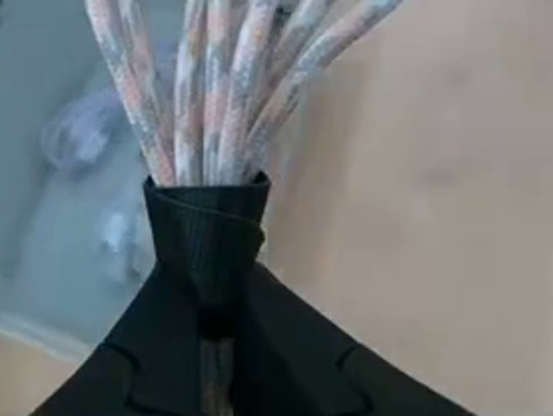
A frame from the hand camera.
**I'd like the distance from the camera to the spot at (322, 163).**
Maybe 320 millimetres.

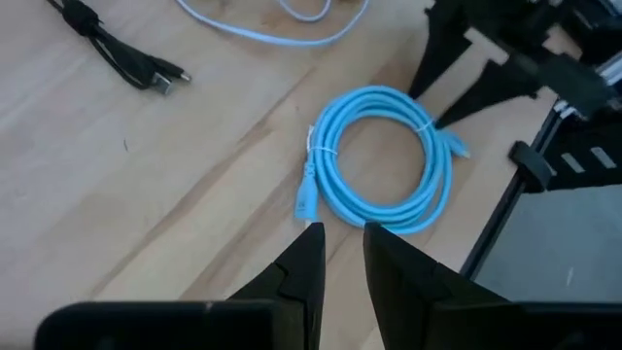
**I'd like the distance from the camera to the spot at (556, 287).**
Maybe 1429 millimetres.

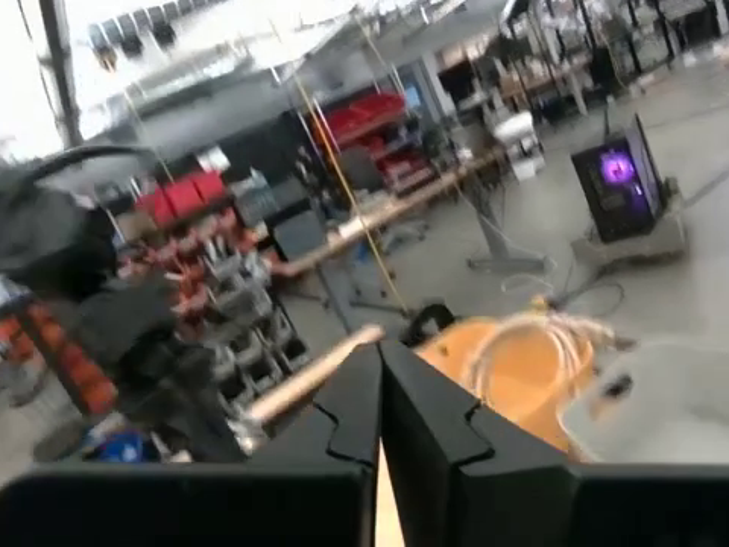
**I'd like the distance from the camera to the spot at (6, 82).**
Maybe 3236 millimetres.

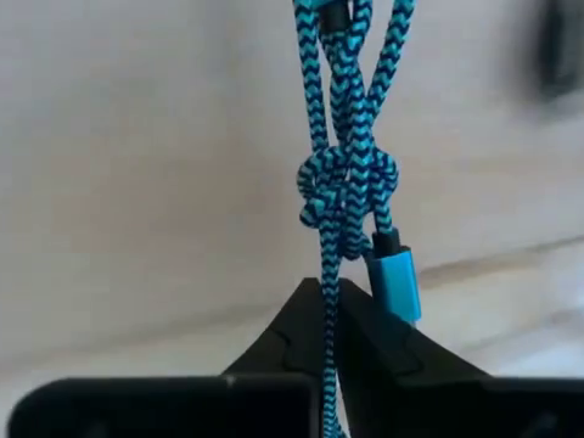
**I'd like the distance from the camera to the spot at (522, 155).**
Maybe 172 millimetres.

